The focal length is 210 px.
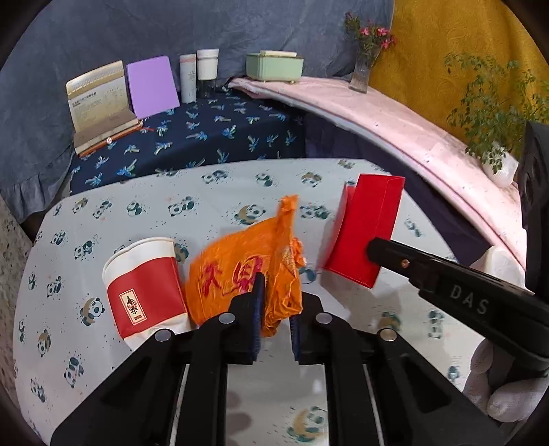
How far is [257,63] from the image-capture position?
0.590 m

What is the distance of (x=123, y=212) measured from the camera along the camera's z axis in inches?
9.15

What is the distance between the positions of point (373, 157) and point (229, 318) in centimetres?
61.9

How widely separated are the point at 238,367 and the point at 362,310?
123 mm

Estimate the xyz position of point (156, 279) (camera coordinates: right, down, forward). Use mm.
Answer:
(-93, 45, 143)

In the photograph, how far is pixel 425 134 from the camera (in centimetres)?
53.5

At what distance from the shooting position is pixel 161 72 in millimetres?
508

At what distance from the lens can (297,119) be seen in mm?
621

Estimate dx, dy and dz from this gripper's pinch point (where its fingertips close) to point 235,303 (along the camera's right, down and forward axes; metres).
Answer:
(-0.018, 0.002, -0.041)

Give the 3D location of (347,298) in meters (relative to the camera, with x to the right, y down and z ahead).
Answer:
(0.070, 0.073, 0.186)

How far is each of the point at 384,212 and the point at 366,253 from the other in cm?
3.5

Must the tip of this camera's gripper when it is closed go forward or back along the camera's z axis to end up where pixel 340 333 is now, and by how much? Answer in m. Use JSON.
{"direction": "back", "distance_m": 0.063}

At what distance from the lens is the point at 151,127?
47.1 cm

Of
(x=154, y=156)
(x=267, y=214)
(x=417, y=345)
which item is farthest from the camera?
(x=154, y=156)

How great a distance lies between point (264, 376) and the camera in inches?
5.25

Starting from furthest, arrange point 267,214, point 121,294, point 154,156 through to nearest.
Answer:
1. point 154,156
2. point 267,214
3. point 121,294

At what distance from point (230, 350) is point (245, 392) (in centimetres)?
10.3

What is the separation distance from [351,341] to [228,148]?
1.718ft

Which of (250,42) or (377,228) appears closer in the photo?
(377,228)

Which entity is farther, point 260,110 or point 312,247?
point 260,110

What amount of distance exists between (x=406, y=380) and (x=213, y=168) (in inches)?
12.75

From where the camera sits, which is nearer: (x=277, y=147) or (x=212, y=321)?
(x=212, y=321)

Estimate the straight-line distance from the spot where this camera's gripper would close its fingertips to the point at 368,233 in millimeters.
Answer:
81

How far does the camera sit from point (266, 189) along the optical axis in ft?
0.921

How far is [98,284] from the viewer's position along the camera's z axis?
0.161 metres

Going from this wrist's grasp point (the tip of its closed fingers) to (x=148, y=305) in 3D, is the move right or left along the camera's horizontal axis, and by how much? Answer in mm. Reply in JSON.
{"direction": "left", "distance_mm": 96}

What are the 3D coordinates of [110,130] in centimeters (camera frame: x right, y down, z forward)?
(-44.6, -24.9, 40.1)
